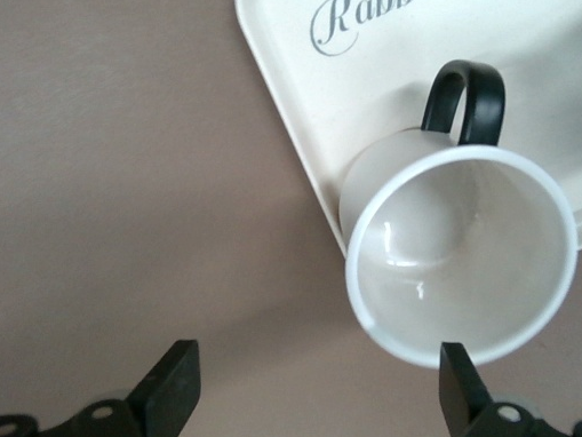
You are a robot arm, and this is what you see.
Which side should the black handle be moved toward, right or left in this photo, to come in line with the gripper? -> left
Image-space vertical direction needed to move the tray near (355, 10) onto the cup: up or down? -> down
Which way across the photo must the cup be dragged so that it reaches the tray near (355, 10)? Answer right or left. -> left
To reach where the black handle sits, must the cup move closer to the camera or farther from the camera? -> closer
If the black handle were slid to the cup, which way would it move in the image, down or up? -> down
